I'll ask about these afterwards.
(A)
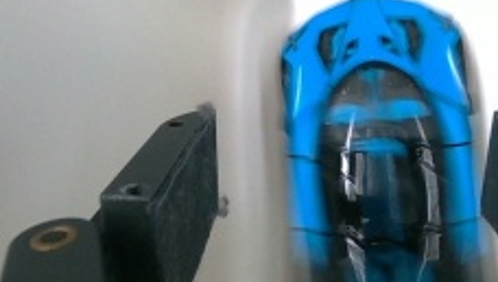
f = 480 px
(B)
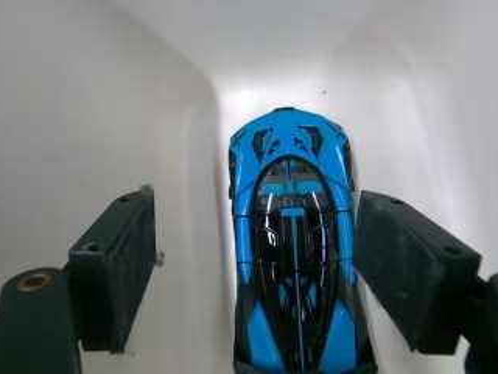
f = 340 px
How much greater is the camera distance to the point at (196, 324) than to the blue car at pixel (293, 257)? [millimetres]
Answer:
36
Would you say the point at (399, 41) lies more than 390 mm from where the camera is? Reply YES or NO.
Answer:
NO
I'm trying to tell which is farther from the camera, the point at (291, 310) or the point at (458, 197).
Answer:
point at (458, 197)
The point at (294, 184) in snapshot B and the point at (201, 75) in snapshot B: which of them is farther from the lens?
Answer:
point at (201, 75) in snapshot B
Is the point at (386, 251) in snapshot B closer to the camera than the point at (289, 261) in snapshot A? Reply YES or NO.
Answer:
YES
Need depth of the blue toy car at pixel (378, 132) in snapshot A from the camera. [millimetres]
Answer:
169
